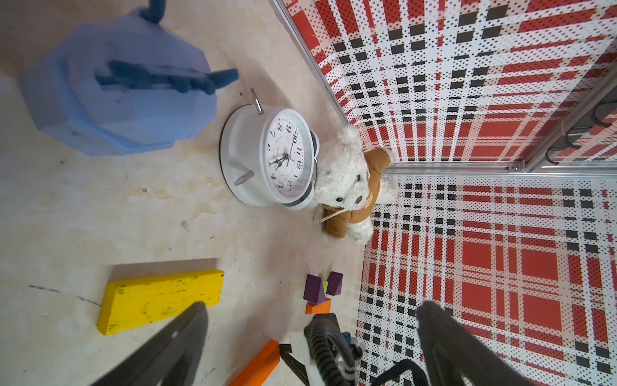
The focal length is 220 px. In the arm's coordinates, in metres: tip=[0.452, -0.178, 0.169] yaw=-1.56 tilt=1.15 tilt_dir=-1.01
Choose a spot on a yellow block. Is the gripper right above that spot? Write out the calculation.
Yellow block: pixel (140, 302)
Going straight down, the gripper lands at: (135, 265)
Error right in the image ~ -0.001 m
Error up in the image ~ -0.022 m
Image right, in the arm's axes = (cos(yaw), sin(yaw)) = (cos(-1.56), sin(-1.56)) = (0.011, -1.000)
Image up, in the arm's axes = (-sin(yaw), cos(yaw)) = (1.000, 0.011)
Move = error right * image right + error up * image up = -0.001 * (0.011, -1.000) + (-0.022) * (1.000, 0.011) = (-0.022, 0.001) m
New position = tip + move = (0.452, -0.178) + (-0.022, 0.001) = (0.430, -0.177) m
Length of the move = sqrt((-0.022)**2 + 0.001**2) = 0.022 m
Lined up (within 0.02 m)? 0.022 >= 0.02, so no
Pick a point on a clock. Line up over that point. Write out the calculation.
Clock: pixel (268, 145)
Going straight down, the gripper lands at: (135, 265)
Error right in the image ~ 0.095 m
Error up in the image ~ 0.100 m
Image right, in the arm's axes = (cos(yaw), sin(yaw)) = (cos(-1.56), sin(-1.56)) = (0.011, -1.000)
Image up, in the arm's axes = (-sin(yaw), cos(yaw)) = (1.000, 0.011)
Move = error right * image right + error up * image up = 0.095 * (0.011, -1.000) + 0.100 * (1.000, 0.011) = (0.101, -0.094) m
New position = tip + move = (0.452, -0.178) + (0.101, -0.094) = (0.553, -0.272) m
Length of the move = sqrt(0.101**2 + (-0.094)**2) = 0.138 m
Lined up before moving (within 0.02 m)? 0.138 >= 0.02, so no
